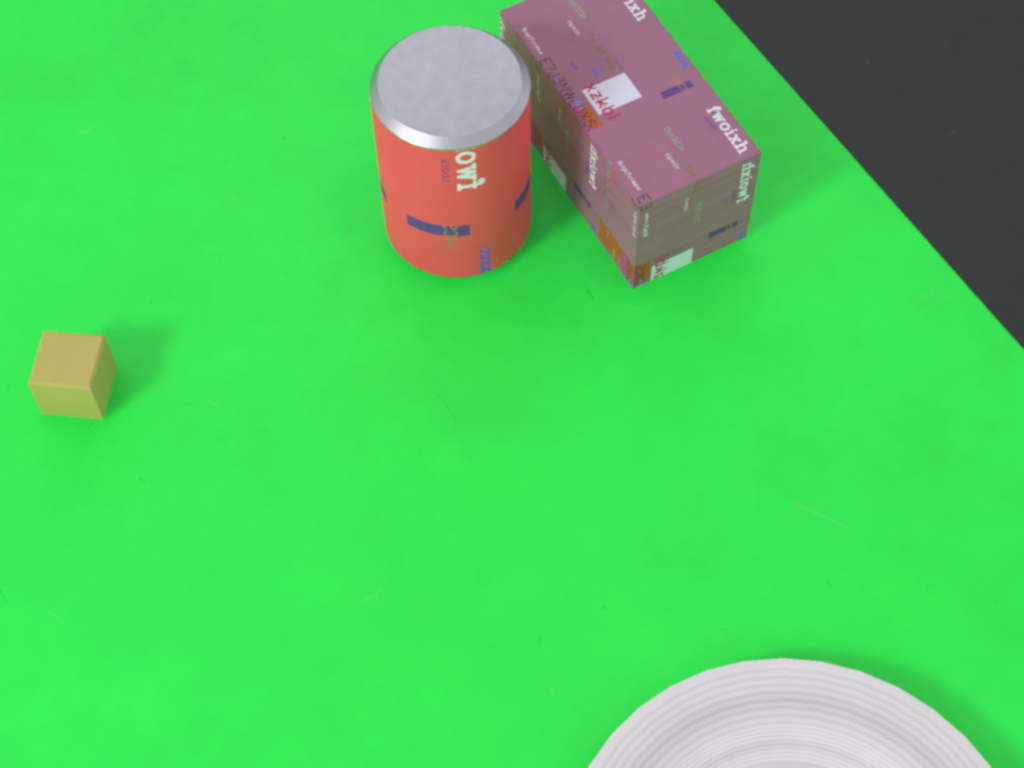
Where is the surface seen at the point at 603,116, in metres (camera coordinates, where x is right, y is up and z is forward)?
(0.044, 0.128, 0.843)

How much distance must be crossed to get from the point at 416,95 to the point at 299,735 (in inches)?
11.39

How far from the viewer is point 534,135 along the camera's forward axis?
0.913m

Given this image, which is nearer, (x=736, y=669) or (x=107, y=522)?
(x=736, y=669)

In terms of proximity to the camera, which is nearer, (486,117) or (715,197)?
(486,117)

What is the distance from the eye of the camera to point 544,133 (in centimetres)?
89.7

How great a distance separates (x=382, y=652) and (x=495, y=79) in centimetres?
26.3

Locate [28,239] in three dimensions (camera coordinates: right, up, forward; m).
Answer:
(-0.246, 0.073, 0.895)

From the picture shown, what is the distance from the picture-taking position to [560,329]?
86.4 centimetres

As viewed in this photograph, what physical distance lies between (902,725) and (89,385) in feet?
1.296

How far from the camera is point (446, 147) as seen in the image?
0.787 m

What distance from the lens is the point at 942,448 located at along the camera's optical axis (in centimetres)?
82.8

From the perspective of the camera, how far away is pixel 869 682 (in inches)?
29.62

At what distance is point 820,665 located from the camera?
0.757 metres

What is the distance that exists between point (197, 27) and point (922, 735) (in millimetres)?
537

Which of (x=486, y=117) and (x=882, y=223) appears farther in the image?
(x=882, y=223)

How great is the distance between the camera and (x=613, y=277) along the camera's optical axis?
879 mm
